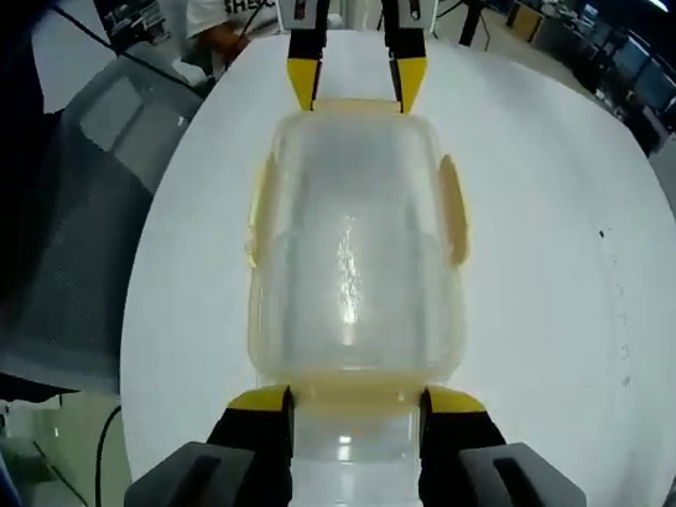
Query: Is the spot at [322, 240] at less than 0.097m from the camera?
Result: Nope.
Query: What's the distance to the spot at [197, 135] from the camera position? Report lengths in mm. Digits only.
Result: 298
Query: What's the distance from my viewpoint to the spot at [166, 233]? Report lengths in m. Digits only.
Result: 0.240
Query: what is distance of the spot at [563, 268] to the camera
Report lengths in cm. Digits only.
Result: 20.8
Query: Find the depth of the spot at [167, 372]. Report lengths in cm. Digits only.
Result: 18.6
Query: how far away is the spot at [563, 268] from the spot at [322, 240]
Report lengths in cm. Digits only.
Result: 25.8
